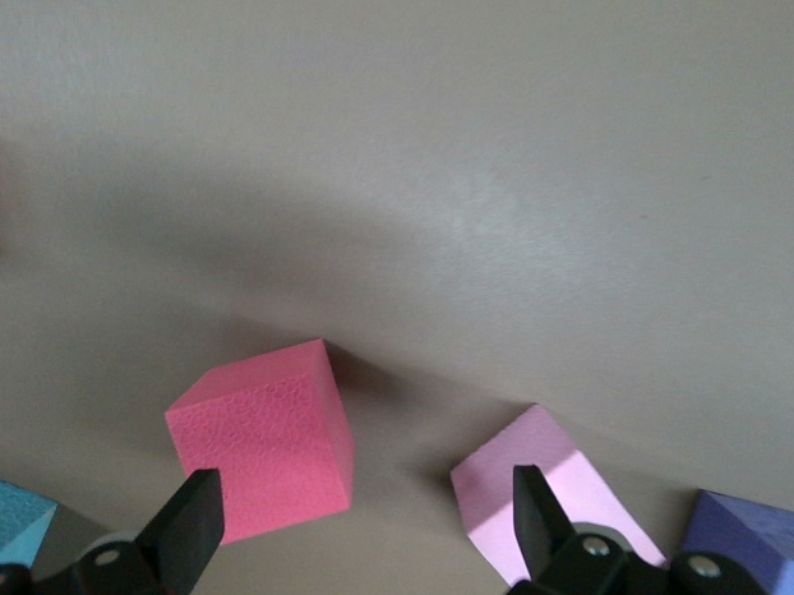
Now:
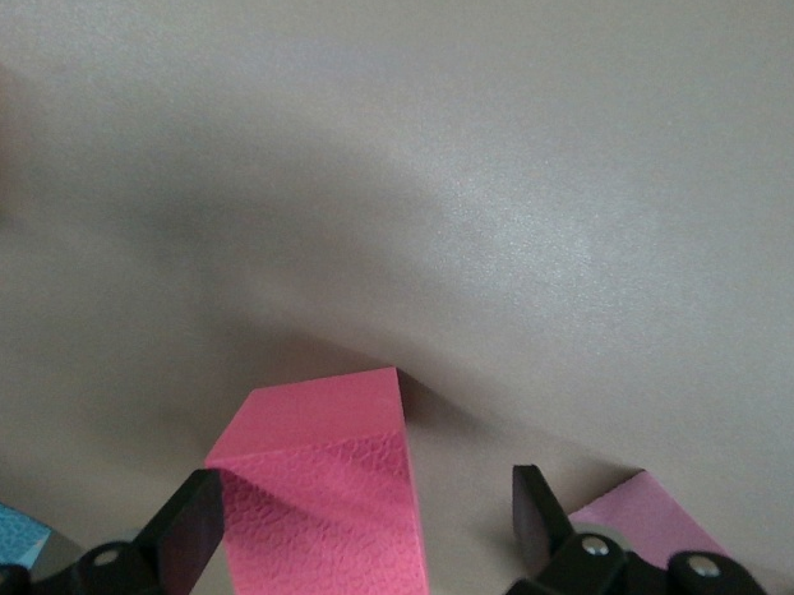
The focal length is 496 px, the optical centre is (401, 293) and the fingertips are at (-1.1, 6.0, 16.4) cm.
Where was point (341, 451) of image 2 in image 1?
[266, 393]
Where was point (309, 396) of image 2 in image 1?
[251, 366]
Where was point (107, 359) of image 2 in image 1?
[91, 357]
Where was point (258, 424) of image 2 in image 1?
[208, 387]
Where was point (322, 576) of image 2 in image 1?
[262, 493]
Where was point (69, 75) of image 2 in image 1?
[41, 135]
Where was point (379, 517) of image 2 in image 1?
[300, 442]
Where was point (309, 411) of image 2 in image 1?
[248, 375]
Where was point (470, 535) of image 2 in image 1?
[398, 470]
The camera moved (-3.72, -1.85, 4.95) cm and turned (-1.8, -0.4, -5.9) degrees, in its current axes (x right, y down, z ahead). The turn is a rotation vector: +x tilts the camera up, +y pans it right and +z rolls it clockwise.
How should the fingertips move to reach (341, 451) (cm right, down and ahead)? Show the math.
In image 1: (266, 393)
Lens distortion: small
Corrected for the turn = (266, 393) rotated by (1.8, 0.4, 5.9) degrees = (262, 363)
Parallax in y = 363 - 451 = -88 px
Pixels from centre = 363 - 293 = 70 px
Depth = (focal length * move down - pixels from centre * move ahead) / parallax = (496 * (-1.85) - 70 * 4.95) / (-88) = (-917.6 - 346.5) / (-88) = -1264.1 / (-88) = 14.4 cm
Right of the camera = (x - centre x) * depth / focal length = (341 - 401) * 14.4 / 496 = -1.7 cm
Down from the camera = (y - centre y) * depth / focal length = (451 - 293) * 14.4 / 496 = 4.6 cm
Offset = (right, down, depth) - fingertips = (-1.7, 4.6, 14.4) - (-1.1, 6.0, 16.4) = (-0.6, -1.4, -2.0) cm
Between the fingers? maybe
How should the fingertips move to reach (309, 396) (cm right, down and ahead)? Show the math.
In image 1: (251, 366)
Lens distortion: small
Corrected for the turn = (251, 366) rotated by (1.8, 0.4, 5.9) degrees = (249, 335)
Parallax in y = 335 - 396 = -61 px
Pixels from centre = 335 - 293 = 42 px
Depth = (focal length * move down - pixels from centre * move ahead) / parallax = (496 * (-1.85) - 42 * 4.95) / (-61) = (-917.6 - 207.9) / (-61) = -1125.5 / (-61) = 18.5 cm
Right of the camera = (x - centre x) * depth / focal length = (309 - 401) * 18.5 / 496 = -3.4 cm
Down from the camera = (y - centre y) * depth / focal length = (396 - 293) * 18.5 / 496 = 3.8 cm
Offset = (right, down, depth) - fingertips = (-3.4, 3.8, 18.5) - (-1.1, 6.0, 16.4) = (-2.3, -2.2, 2.1) cm
Between the fingers? no
